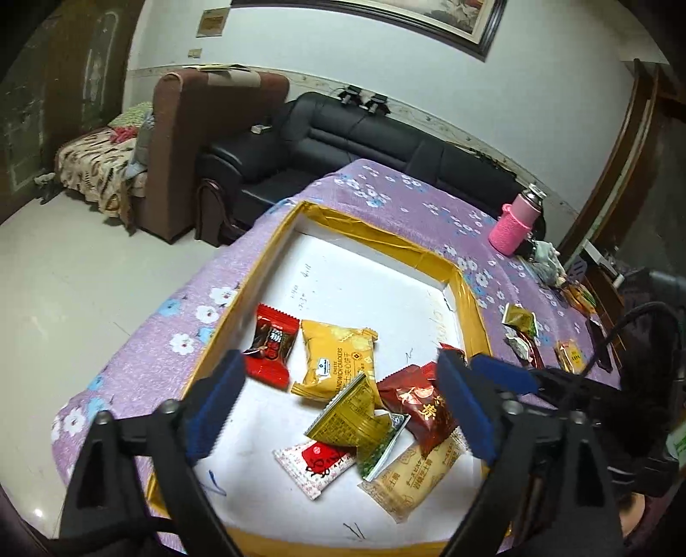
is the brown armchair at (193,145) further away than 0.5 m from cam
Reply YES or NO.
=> YES
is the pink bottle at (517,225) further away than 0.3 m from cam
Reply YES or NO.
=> YES
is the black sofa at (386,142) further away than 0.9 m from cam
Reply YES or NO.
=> YES
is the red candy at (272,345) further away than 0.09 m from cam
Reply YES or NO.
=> YES
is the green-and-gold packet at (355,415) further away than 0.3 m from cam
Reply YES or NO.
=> NO
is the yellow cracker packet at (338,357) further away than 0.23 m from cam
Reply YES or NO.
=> NO
